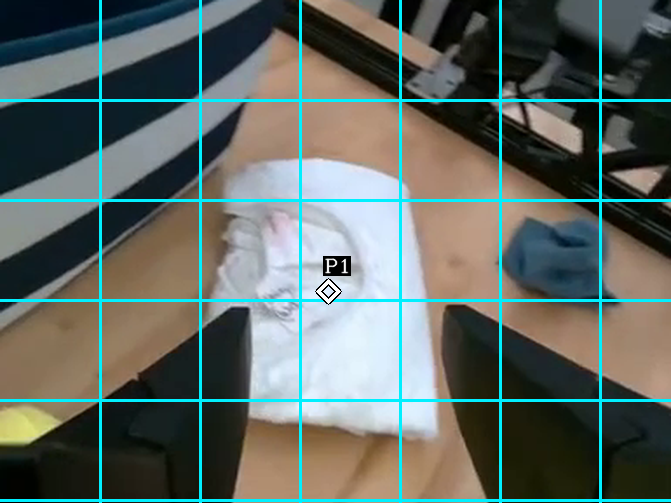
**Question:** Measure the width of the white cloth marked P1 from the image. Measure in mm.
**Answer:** 184 mm

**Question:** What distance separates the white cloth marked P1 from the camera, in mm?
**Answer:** 451 mm

